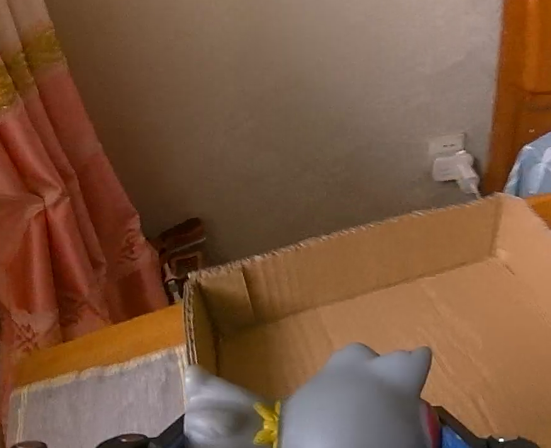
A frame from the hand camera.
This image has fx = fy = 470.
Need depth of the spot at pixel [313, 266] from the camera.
12.9 in
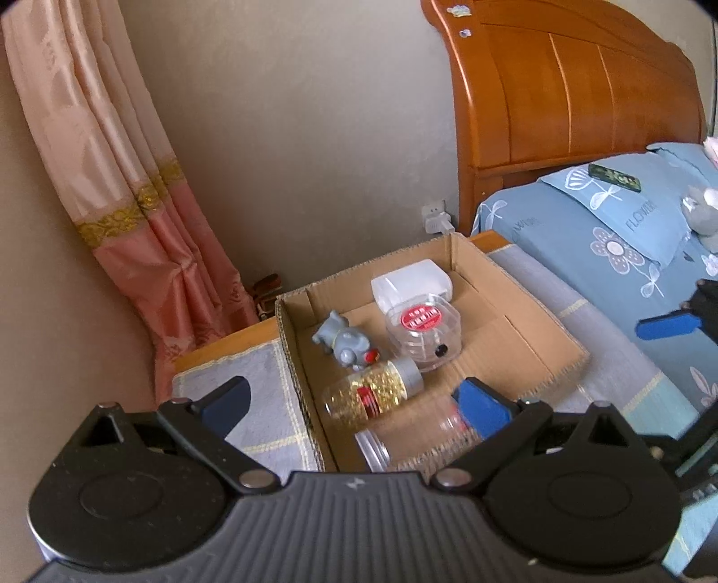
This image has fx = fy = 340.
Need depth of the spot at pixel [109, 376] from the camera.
18.9 in
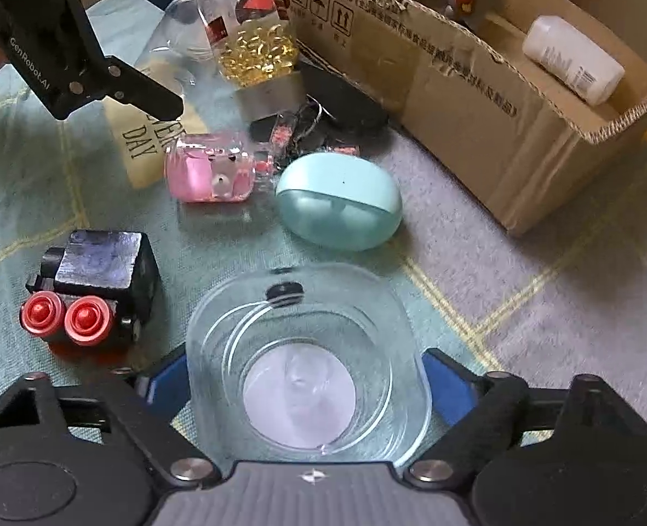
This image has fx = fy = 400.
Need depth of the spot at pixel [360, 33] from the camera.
8.6 in
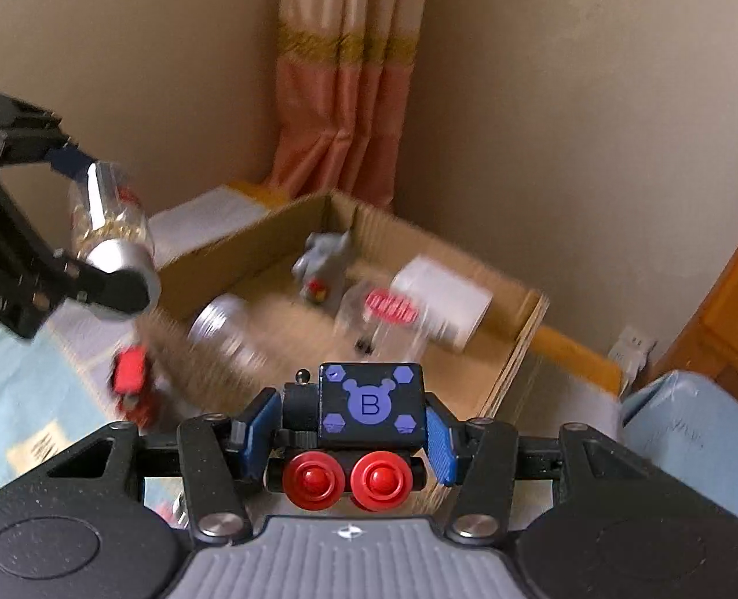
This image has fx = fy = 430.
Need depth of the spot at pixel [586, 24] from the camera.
25.1 in
